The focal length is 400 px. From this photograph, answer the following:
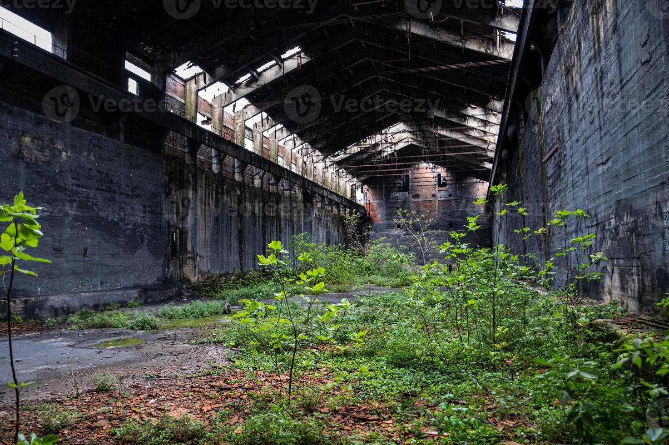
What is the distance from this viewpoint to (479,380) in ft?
11.5

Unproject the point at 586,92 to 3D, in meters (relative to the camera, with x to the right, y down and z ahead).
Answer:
(3.66, -1.88, 5.76)

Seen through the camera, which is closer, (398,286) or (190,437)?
(190,437)

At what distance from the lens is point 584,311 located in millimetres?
4453

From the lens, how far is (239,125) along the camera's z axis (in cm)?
1817

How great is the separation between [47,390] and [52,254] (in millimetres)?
6082

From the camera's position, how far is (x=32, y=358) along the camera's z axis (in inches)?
197

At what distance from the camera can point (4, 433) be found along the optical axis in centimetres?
264

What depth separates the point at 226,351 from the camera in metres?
5.18

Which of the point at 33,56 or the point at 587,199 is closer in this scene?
the point at 587,199

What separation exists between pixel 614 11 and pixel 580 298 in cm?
366

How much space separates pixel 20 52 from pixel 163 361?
7.33m

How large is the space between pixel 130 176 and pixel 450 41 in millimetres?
10836

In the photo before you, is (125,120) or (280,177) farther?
(280,177)

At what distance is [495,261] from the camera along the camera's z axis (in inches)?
168

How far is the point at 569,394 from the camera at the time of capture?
1.83 metres

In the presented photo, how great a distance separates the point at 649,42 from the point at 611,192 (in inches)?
74.4

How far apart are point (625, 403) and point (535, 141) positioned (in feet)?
28.6

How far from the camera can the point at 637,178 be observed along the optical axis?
14.0 ft

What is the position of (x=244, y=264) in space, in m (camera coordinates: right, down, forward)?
(-3.60, 1.66, 15.87)

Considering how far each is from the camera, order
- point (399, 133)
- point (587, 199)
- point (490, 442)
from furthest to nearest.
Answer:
point (399, 133)
point (587, 199)
point (490, 442)

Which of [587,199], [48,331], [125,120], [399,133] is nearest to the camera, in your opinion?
[587,199]

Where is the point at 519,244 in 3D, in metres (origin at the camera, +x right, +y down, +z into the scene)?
(6.17, 0.75, 13.24)
